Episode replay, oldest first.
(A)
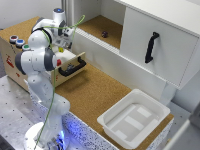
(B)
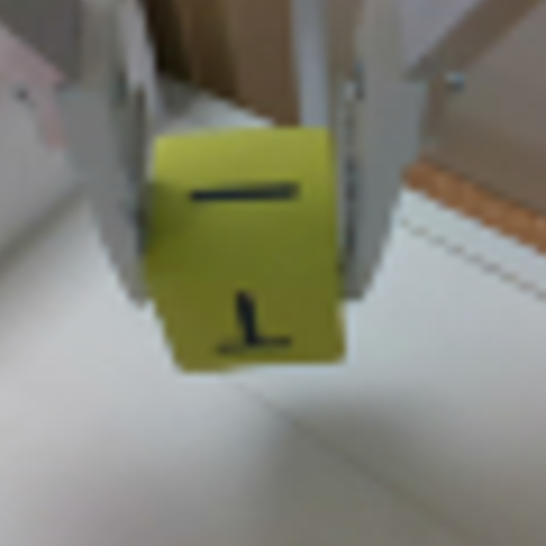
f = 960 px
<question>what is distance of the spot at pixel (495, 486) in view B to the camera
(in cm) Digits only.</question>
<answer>24.4</answer>
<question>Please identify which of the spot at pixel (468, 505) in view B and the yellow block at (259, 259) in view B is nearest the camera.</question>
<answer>yellow block at (259, 259) in view B</answer>
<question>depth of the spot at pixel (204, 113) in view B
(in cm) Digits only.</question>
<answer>33.4</answer>
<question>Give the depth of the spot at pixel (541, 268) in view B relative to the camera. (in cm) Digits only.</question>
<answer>28.1</answer>
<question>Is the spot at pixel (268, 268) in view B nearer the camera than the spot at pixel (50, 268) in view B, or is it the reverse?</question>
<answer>spot at pixel (268, 268) in view B</answer>
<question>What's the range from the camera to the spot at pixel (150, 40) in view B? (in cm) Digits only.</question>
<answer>36.4</answer>
